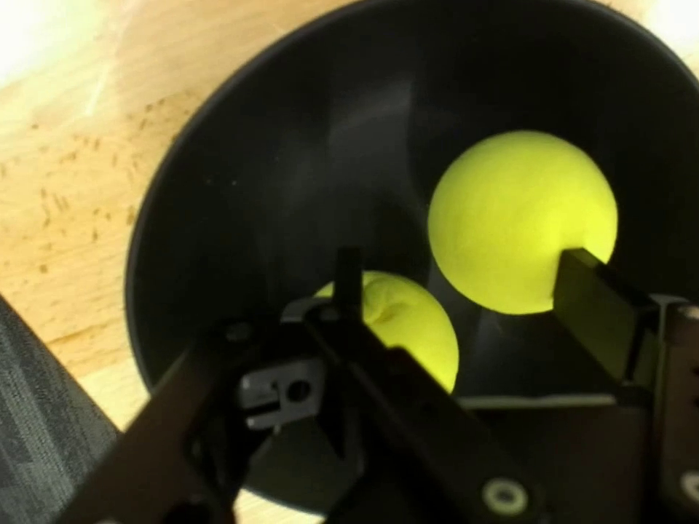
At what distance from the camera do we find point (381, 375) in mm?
88

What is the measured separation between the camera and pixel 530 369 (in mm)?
209

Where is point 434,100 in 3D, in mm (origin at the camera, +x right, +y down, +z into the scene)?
(27, -52, 171)

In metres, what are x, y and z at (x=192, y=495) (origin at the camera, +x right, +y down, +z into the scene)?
(-0.021, 0.032, 0.075)

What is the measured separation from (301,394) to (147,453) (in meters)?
0.038

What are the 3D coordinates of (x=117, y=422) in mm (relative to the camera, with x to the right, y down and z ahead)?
(-90, 63, 215)

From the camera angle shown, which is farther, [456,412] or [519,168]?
[519,168]

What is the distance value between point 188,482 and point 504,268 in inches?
4.13

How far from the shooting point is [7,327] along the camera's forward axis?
1.067 metres

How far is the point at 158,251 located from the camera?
0.481 ft

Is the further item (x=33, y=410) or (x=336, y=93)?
(x=33, y=410)

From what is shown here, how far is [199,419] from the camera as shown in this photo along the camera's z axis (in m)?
0.089

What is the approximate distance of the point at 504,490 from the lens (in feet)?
0.219

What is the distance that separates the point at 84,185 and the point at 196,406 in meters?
0.116

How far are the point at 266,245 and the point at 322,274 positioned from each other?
23 millimetres

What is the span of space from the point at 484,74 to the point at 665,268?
0.084 m

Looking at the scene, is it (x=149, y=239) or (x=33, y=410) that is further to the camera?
(x=33, y=410)

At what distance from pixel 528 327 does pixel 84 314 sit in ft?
0.539

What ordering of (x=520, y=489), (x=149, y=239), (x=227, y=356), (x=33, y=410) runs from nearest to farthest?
(x=520, y=489) < (x=227, y=356) < (x=149, y=239) < (x=33, y=410)

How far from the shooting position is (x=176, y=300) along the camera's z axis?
0.160 meters

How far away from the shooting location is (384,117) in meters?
0.173

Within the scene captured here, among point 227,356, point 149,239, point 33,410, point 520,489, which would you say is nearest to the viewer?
point 520,489

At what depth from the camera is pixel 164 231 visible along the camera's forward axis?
14.7 centimetres
